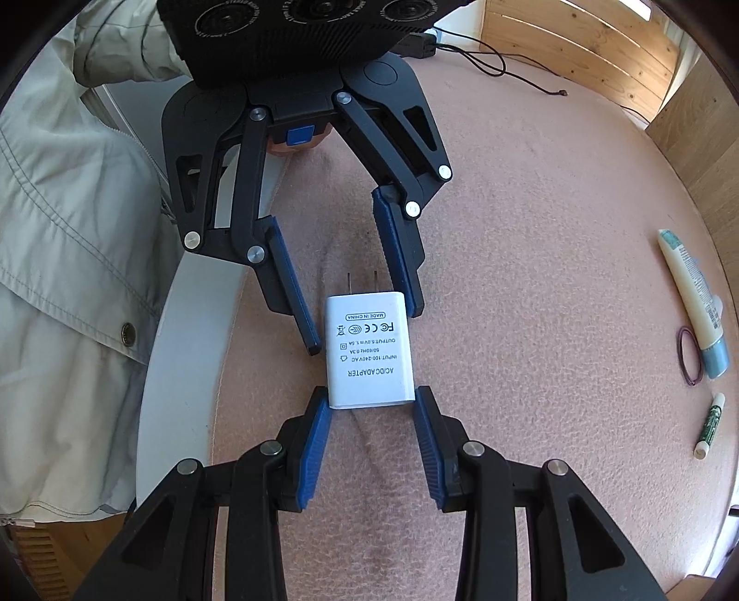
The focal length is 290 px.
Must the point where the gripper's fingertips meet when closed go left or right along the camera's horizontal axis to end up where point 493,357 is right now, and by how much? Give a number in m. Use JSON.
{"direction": "right", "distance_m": 0.060}

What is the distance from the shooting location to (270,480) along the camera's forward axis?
0.212 feet

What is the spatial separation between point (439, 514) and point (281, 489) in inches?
3.26

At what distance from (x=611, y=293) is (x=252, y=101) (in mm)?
231

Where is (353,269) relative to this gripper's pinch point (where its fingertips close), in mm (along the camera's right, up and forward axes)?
(-11, 64, 23)

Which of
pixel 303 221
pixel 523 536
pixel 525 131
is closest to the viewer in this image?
pixel 523 536

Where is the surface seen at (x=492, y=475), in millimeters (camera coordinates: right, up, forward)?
(31, -40, 60)

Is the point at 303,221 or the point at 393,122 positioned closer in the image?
the point at 393,122

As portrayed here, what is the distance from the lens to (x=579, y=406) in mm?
119

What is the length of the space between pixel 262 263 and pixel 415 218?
68mm

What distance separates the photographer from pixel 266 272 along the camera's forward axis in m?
0.108

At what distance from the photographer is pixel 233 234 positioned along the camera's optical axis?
9.8 cm

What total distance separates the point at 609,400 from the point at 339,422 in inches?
6.06

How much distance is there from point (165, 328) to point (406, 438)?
0.515 feet

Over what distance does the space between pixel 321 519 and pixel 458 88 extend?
15.82 inches

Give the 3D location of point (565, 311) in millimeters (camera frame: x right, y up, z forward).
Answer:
(113, 5, 138)

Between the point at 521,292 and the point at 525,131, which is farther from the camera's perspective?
the point at 525,131

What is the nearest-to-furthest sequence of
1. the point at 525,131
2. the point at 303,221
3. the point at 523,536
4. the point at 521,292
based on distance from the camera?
the point at 523,536, the point at 521,292, the point at 303,221, the point at 525,131

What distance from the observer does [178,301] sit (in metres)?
0.153

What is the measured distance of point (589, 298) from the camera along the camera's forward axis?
0.459 ft

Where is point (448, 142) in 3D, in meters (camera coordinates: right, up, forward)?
(0.063, 0.143, 0.192)

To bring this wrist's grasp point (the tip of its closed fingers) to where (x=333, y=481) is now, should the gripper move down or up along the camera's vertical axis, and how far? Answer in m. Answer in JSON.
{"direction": "down", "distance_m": 0.037}

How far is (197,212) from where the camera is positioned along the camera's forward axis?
3.58 inches

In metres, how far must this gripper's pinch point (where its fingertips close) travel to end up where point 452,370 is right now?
0.040

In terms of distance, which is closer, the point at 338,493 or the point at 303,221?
the point at 338,493

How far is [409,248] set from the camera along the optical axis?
121mm

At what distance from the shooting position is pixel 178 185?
0.085 metres
